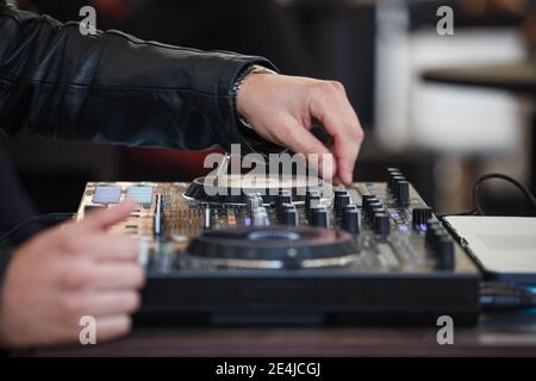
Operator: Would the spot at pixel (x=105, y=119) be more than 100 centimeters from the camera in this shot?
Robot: Yes
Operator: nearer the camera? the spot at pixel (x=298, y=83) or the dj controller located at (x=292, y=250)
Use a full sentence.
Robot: Comparing the spot at pixel (x=298, y=83) with the dj controller located at (x=292, y=250), the nearer to the camera is the dj controller located at (x=292, y=250).
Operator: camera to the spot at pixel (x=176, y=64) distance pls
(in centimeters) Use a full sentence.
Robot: Along the camera's viewing axis, the spot at pixel (x=176, y=64) is 173.4 centimeters out.
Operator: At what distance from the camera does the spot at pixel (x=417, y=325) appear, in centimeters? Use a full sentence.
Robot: From the lens, the spot at pixel (x=417, y=325) is about 138.0 centimeters away.
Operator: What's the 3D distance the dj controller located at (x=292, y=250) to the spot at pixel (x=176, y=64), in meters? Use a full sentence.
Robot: A straight line from the dj controller located at (x=292, y=250) to the spot at pixel (x=176, y=64) would be 0.427 meters long.
